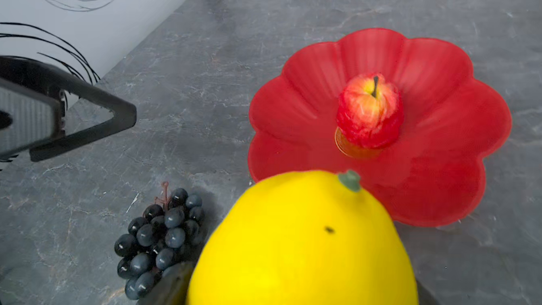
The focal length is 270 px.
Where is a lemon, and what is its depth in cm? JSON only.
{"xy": [303, 287], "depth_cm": 5.8}
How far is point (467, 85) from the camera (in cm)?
26.9
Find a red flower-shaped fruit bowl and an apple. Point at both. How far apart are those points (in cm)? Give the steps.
Red flower-shaped fruit bowl: at (424, 176), depth ≈ 26.2 cm
Apple: at (370, 112), depth ≈ 25.7 cm
Gap across the image ≈ 7.9 cm
Depth gap = 26.2 - 25.7 = 0.5 cm
Straight-line distance = √(gap across the image² + depth gap²) = √(7.9² + 0.5²) = 7.9 cm
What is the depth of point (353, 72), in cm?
36.5
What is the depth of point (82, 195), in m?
0.393
